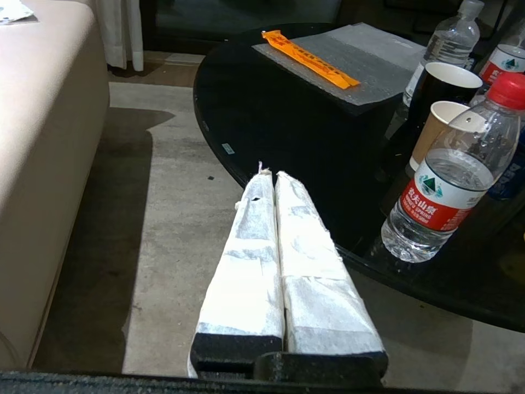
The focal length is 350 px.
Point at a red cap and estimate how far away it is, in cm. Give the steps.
Location: (514, 91)
Edge pixels: (507, 106), (522, 73)
Apparent span = √((522 − 507)² + (106 − 73)²) = 36 px
Actual span ≈ 3.0 cm
Depth = focal length × actual span / apparent span = 350 × 3.0 / 36 = 29.2 cm
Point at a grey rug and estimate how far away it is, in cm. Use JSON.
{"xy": [152, 226], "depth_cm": 95.2}
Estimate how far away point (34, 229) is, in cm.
51.6
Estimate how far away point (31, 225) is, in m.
0.51
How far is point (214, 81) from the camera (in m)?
0.66
